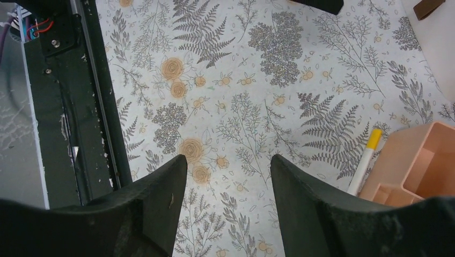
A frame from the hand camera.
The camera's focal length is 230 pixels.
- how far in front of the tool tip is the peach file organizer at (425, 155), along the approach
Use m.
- 0.097 m
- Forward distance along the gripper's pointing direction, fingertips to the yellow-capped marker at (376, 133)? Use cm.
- 12.6 cm
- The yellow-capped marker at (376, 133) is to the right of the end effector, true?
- yep
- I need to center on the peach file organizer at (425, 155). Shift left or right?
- right
